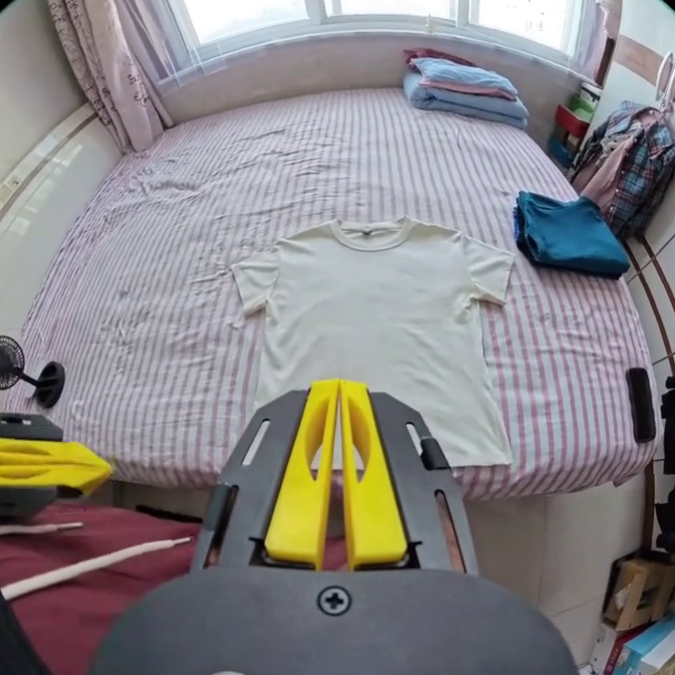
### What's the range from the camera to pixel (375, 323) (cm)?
65.5 cm.

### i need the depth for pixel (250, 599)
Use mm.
35 mm.

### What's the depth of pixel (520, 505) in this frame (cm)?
92.7 cm.

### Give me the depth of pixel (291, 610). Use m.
0.034 m.

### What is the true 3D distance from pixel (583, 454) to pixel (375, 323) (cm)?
59.5 cm.

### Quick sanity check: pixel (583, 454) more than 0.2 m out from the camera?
Yes.

